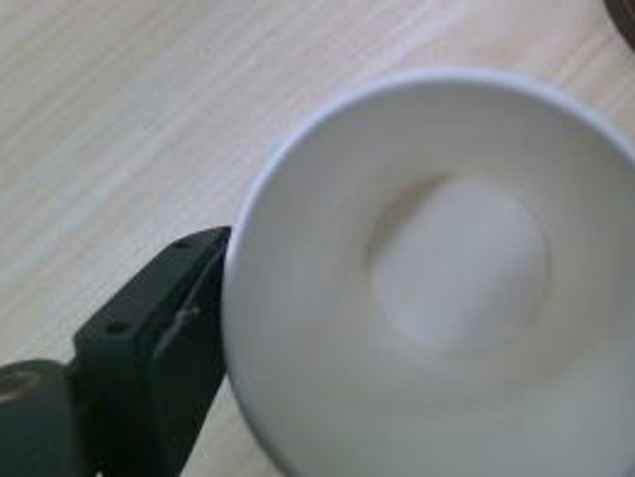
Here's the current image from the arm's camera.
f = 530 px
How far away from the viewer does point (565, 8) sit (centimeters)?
About 15.7 cm.
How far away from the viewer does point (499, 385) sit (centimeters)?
About 9.6 cm.
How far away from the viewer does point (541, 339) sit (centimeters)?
About 9.8 cm.
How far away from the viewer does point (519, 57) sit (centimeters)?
About 15.9 cm.
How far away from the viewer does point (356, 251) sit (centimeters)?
About 11.7 cm.
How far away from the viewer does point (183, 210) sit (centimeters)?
About 17.2 cm.
